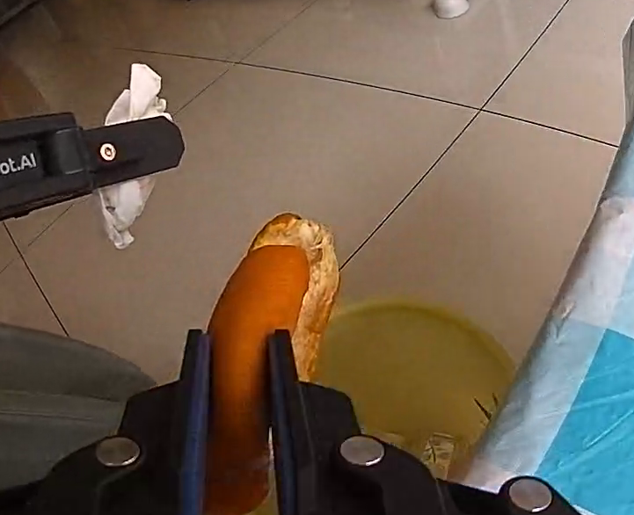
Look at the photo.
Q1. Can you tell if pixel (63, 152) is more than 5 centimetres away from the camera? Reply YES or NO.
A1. YES

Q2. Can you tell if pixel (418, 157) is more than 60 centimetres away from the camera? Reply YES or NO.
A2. YES

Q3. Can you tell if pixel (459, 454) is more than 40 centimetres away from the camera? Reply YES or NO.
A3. YES

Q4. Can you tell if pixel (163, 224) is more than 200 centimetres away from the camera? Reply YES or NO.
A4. NO

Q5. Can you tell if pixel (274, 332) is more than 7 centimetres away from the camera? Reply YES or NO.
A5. YES

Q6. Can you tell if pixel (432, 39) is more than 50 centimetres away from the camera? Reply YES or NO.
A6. YES

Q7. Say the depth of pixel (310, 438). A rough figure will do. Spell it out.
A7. nine centimetres

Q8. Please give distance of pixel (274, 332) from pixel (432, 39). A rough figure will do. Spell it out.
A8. one hundred seventeen centimetres

